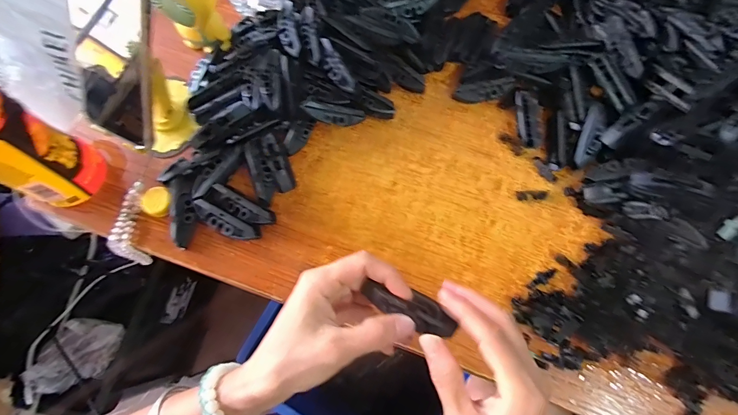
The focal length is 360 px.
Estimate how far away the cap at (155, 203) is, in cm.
36.5
